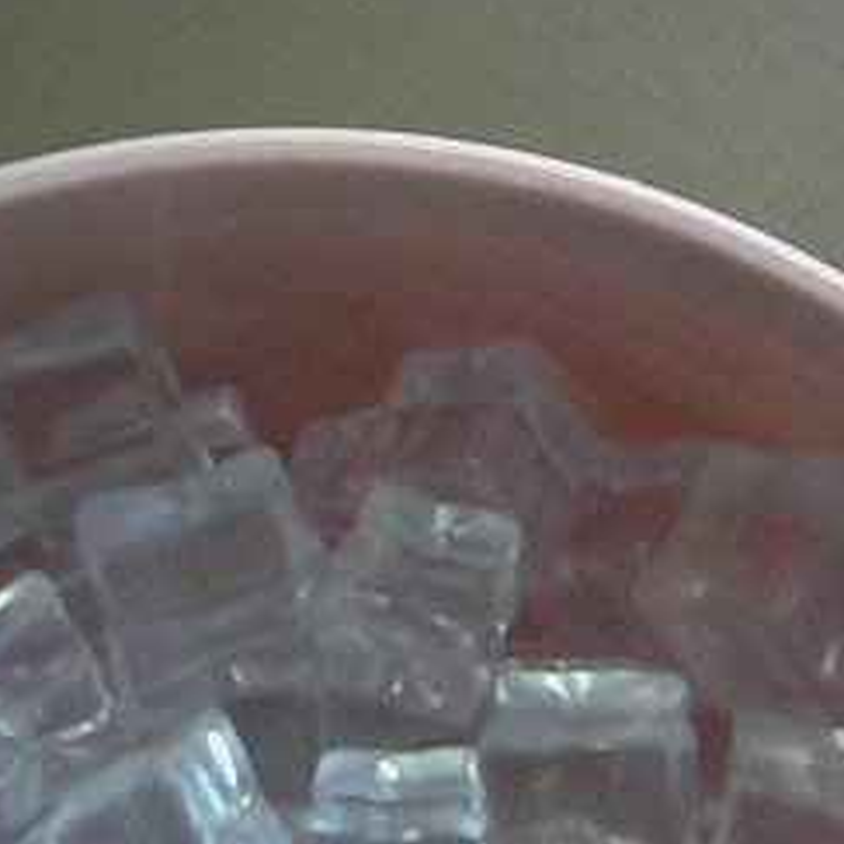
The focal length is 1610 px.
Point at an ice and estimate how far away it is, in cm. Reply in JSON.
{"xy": [779, 585], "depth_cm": 18.2}
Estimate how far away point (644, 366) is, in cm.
18.4
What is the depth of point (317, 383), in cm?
19.4
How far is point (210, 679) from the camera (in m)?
0.18
